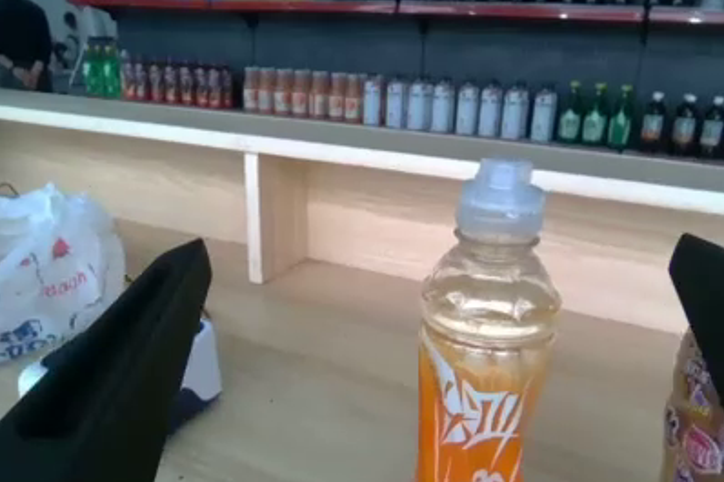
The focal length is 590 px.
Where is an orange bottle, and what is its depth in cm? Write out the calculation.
Pixel: (486, 391)
Endpoints: (419, 365), (544, 373)
Apparent size = √((544 − 419)² + (373 − 365)²) = 125 px
Real size ≈ 6.1 cm
Distance from the camera = focal length × real size / apparent size = 590 × 6.1 / 125 = 28.8 cm
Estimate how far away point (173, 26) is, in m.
2.640
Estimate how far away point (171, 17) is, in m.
2.620
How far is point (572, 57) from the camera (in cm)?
210.5
